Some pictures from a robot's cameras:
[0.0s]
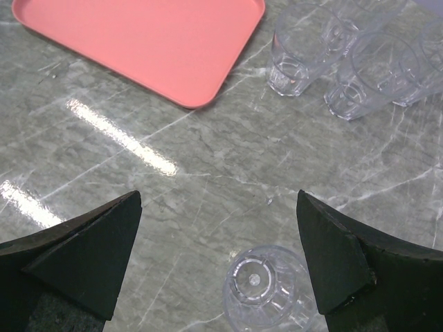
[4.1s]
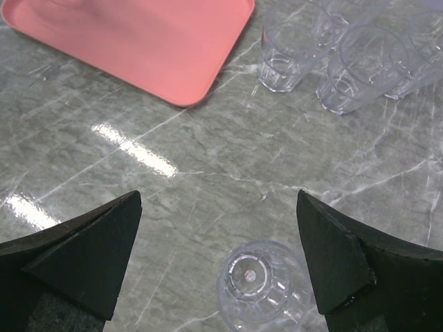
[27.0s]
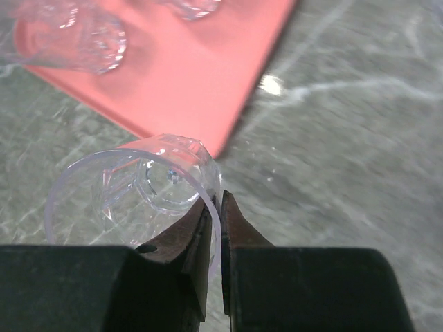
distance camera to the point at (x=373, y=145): 22.8 cm.
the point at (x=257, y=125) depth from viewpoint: 25.8 cm.
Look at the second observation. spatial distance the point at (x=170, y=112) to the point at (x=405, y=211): 33.9 cm.
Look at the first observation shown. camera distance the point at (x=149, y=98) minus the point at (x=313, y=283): 24.6 cm.
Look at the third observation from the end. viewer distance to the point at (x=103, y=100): 35.8 cm.
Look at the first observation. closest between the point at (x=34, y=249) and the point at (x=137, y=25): The point at (x=34, y=249).
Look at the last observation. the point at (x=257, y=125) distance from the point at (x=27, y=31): 32.0 cm.
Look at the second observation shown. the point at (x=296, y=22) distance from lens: 41.8 cm.
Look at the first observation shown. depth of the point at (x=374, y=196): 36.0 cm.
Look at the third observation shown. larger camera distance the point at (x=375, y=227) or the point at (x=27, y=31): The point at (x=27, y=31).
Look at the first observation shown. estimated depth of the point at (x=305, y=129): 37.5 cm.
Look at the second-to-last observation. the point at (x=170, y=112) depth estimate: 36.3 cm.
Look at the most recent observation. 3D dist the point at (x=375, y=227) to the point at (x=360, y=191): 3.3 cm.
